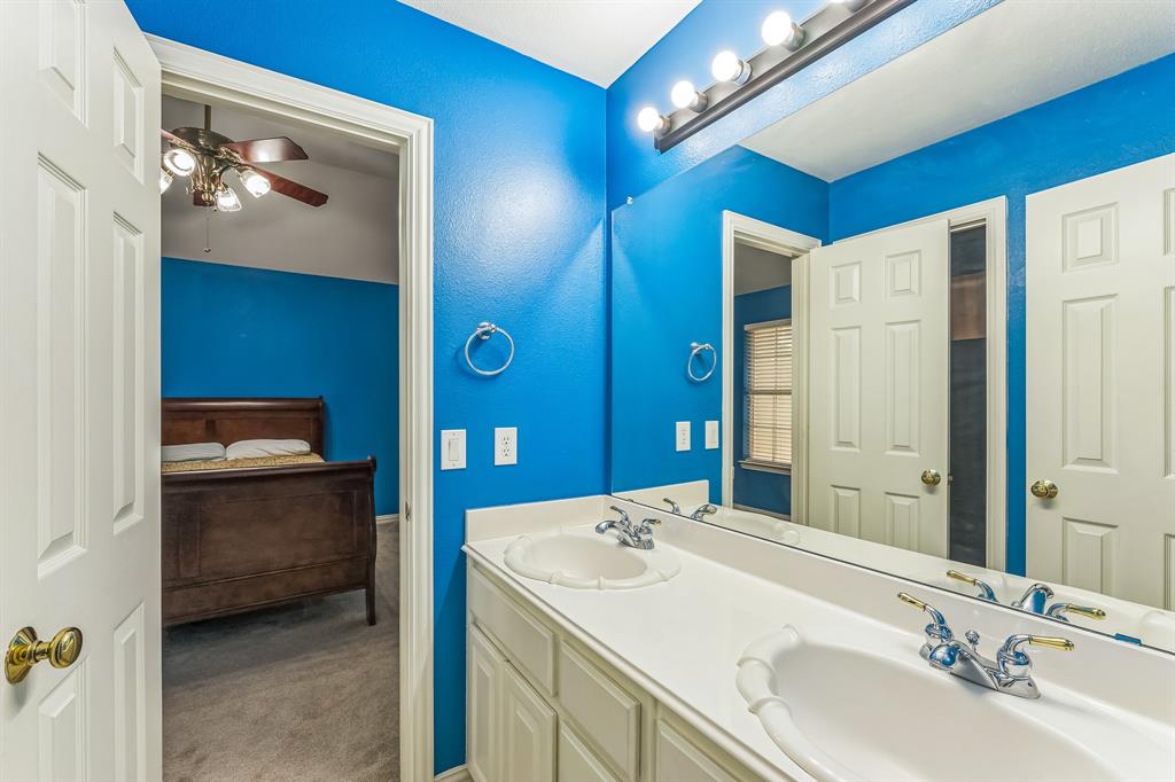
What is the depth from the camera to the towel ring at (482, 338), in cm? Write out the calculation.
Edge pixels: (489, 321), (489, 377)
Physical size across the line of sight ≈ 17.9 cm
Apparent size = 377 − 321 = 56 px
Focal length ≈ 490 px
Distance from the camera = focal length × physical size / apparent size = 490 × 17.9 / 56 = 156.6 cm
